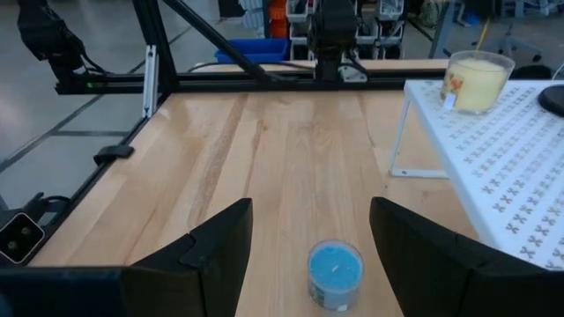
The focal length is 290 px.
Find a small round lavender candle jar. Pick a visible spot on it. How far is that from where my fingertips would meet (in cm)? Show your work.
Where the fingertips would meet: pixel (310, 209), depth ≈ 10.9 cm
Small round lavender candle jar: pixel (336, 268), depth ≈ 26.1 cm
Ahead = object depth - fingertip depth = 26.1 - 10.9 = 15.2 cm
Right of the fingertips ≈ 3.8 cm
Down from the fingertips ≈ 8.0 cm
Straight-line distance = sqrt(ahead^2 + right^2 + down^2) = sqrt(15.2^2 + 3.8^2 + 8.0^2) = 17.6 cm
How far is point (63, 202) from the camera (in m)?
0.385
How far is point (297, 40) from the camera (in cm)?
218.3
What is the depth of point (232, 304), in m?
0.082
